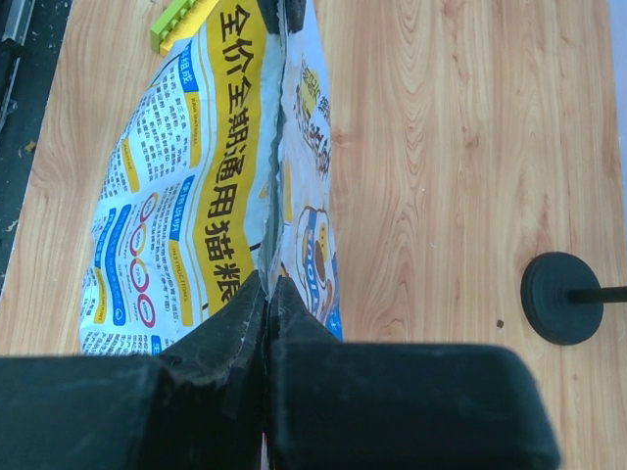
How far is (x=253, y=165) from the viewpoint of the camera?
6.61 inches

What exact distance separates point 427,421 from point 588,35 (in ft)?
2.551

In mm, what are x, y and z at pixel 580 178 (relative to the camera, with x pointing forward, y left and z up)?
(572, -352, 75)

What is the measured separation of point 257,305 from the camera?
0.110 metres

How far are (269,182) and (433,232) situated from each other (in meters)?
0.357

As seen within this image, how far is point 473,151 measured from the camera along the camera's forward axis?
1.713 feet

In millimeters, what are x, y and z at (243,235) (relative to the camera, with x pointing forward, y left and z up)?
(163, 28, 0)

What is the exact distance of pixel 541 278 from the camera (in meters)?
0.501

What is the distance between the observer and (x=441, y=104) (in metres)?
0.519

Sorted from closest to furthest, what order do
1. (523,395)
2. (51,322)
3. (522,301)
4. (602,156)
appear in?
(523,395)
(51,322)
(522,301)
(602,156)

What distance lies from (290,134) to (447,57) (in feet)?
1.464

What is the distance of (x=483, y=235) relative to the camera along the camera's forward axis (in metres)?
0.504

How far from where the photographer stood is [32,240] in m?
0.348

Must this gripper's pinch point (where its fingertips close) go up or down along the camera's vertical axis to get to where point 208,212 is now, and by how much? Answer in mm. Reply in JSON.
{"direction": "up", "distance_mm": 27}

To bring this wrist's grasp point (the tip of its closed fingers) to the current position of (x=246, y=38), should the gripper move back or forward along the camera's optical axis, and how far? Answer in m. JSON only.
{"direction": "forward", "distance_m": 0.030}

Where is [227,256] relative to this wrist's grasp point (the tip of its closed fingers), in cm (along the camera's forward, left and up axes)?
(2.0, 2.0, 0.9)

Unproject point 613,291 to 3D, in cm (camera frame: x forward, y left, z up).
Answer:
(45.4, -31.3, -5.9)

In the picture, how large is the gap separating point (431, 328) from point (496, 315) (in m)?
0.087

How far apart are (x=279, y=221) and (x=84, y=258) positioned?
28.2 cm

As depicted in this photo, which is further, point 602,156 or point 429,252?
point 602,156

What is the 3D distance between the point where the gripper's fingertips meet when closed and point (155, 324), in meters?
0.092

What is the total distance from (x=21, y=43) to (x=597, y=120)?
71.0 centimetres

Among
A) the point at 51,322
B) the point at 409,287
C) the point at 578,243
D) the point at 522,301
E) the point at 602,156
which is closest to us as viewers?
the point at 51,322

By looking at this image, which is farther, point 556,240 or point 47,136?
point 556,240

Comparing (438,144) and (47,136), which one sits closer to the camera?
(47,136)

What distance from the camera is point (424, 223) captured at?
1.577ft

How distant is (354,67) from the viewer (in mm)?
488
